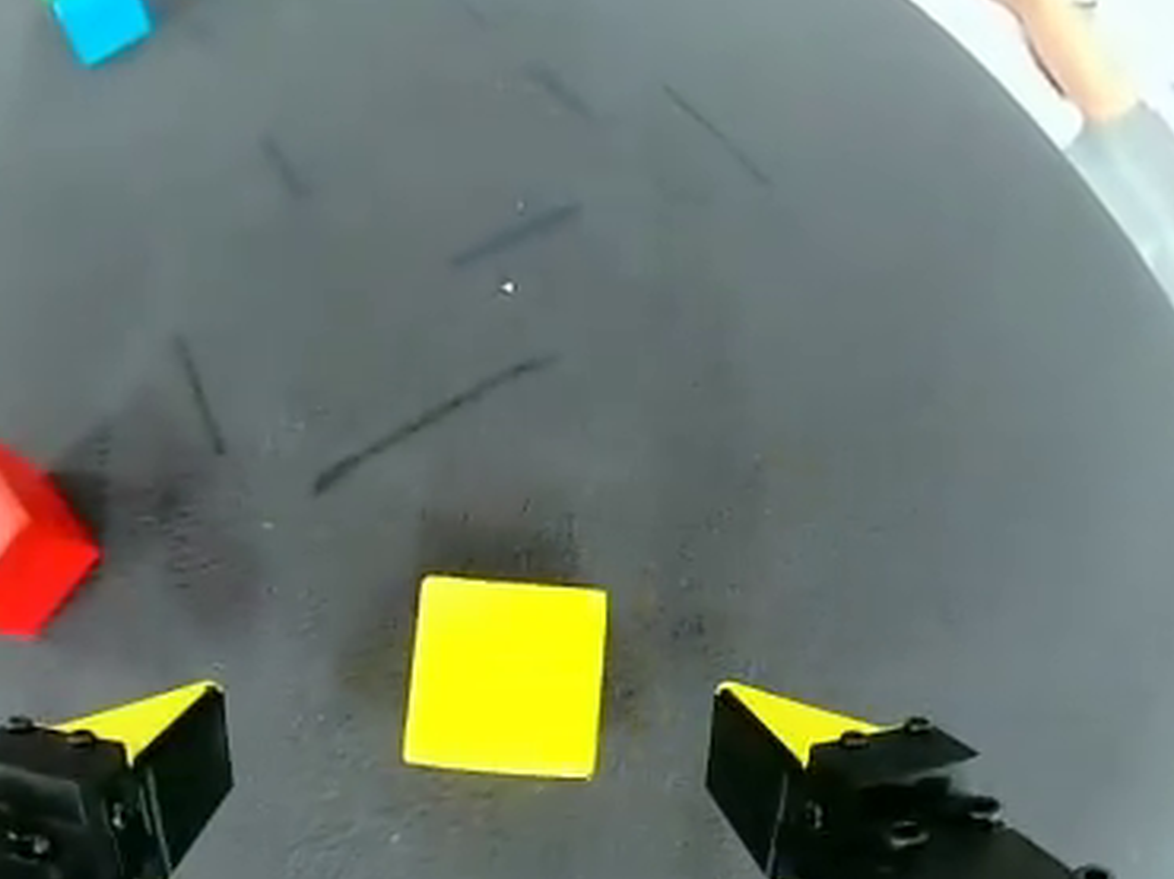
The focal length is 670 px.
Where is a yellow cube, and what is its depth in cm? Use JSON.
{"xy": [512, 655], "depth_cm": 9.9}
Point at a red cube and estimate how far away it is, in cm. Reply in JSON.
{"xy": [4, 547], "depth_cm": 10.3}
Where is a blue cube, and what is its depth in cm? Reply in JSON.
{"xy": [103, 14], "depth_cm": 17.9}
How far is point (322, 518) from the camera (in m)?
0.137
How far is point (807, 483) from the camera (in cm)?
14.0
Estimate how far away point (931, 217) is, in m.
0.169
